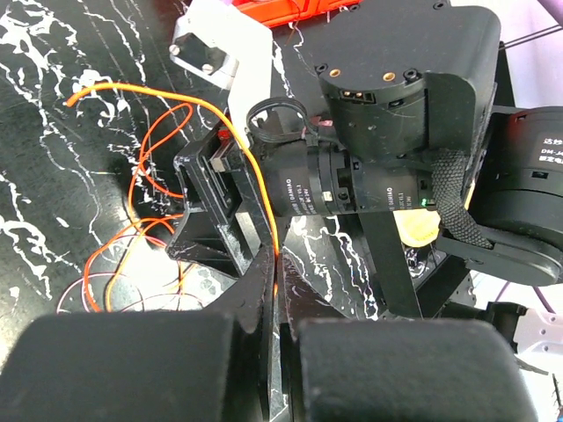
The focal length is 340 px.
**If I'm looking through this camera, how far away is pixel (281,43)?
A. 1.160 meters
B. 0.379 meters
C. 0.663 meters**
B. 0.379 meters

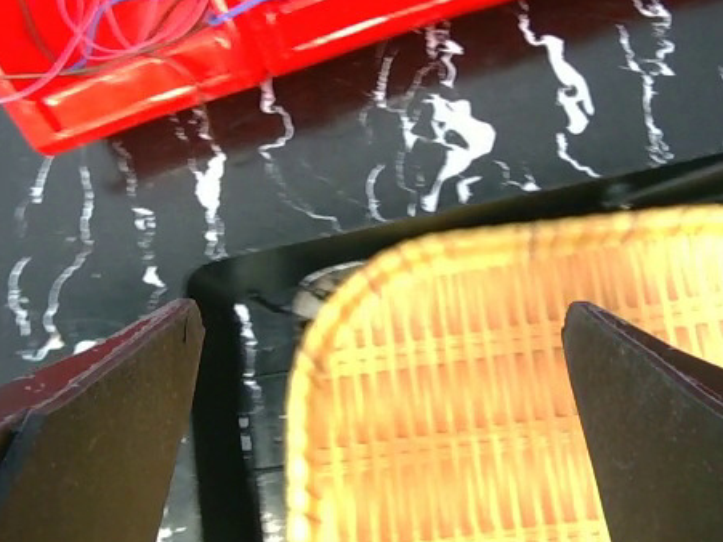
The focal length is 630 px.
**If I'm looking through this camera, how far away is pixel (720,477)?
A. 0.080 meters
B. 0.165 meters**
A. 0.080 meters

